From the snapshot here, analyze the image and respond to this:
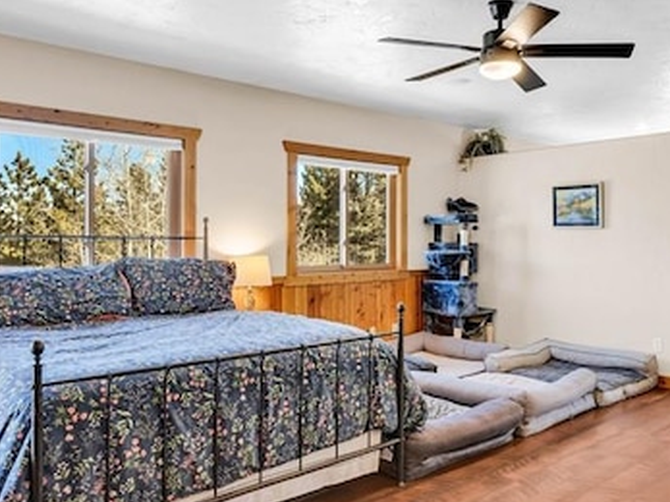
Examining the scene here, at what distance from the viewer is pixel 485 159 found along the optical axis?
709 centimetres

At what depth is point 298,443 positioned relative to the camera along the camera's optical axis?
2988 mm

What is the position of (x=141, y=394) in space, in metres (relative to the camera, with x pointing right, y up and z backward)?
(-0.75, -0.57, -2.56)

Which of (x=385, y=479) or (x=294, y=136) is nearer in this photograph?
(x=385, y=479)

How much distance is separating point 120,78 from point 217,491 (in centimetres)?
346

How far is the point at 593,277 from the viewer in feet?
19.1

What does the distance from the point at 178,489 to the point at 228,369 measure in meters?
0.52

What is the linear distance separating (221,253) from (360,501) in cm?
282

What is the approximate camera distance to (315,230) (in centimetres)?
621

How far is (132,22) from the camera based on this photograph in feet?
13.4

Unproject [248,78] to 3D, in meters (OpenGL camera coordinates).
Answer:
(-0.73, 1.51, -5.39)

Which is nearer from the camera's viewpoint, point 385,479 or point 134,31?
point 385,479

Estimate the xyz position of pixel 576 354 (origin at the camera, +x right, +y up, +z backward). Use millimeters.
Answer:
(2286, -977, -5450)

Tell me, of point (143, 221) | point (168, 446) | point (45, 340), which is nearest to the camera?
point (168, 446)

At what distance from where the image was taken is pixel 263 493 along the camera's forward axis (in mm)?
2930

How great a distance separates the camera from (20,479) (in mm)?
2277

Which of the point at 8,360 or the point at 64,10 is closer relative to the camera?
the point at 8,360

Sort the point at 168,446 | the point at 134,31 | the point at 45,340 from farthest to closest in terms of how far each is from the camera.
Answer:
the point at 134,31 > the point at 45,340 > the point at 168,446

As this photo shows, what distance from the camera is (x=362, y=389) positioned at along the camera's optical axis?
325 centimetres

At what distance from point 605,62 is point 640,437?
2878 millimetres

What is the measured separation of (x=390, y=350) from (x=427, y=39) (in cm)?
221

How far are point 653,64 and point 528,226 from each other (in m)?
2.36

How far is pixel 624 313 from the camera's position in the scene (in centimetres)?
554
